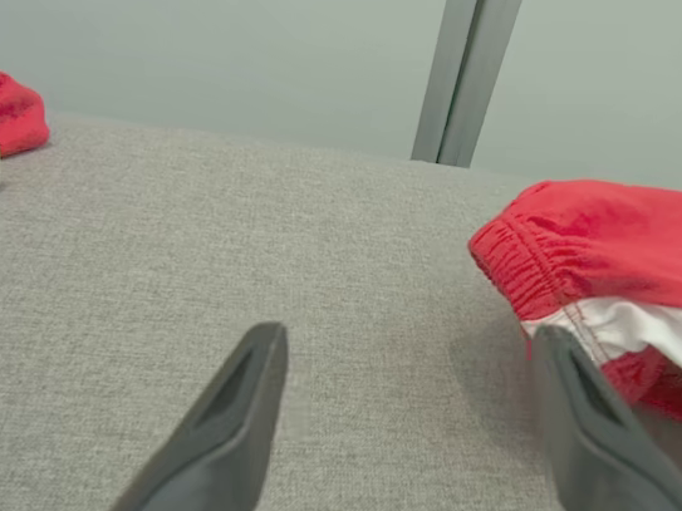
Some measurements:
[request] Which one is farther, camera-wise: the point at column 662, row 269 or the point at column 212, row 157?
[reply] the point at column 212, row 157
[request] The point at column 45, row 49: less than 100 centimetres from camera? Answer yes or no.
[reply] yes
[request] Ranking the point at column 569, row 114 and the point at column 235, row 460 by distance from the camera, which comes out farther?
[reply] the point at column 569, row 114
